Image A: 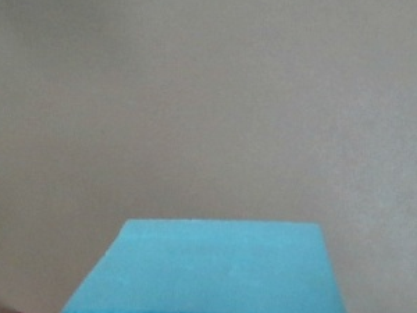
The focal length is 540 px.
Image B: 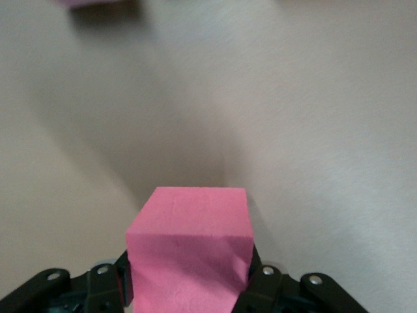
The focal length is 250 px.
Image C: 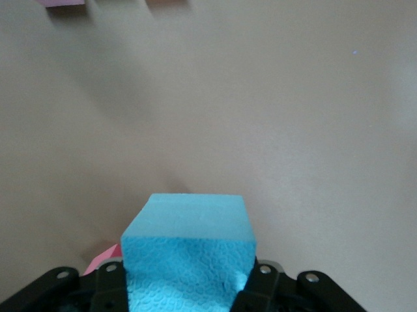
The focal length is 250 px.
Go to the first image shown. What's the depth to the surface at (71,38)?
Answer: 422 millimetres
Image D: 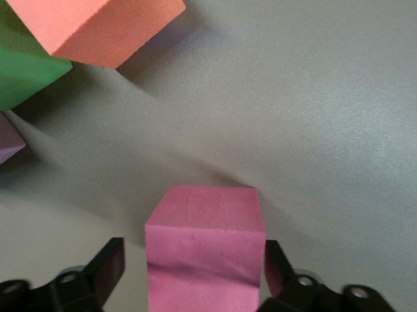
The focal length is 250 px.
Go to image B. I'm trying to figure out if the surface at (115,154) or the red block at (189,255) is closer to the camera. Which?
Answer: the red block at (189,255)
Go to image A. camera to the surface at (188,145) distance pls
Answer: 447 millimetres
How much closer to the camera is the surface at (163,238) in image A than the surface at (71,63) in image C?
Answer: 248 millimetres
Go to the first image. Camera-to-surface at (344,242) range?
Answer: 471 millimetres
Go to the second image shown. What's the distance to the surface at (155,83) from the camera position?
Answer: 191 millimetres
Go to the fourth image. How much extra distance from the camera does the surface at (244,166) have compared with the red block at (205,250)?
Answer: 50 millimetres
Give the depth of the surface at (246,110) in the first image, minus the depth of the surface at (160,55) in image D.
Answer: 279 millimetres
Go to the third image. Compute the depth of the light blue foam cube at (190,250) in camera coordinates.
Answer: 104 millimetres
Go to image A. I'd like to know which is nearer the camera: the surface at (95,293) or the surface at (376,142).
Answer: the surface at (95,293)
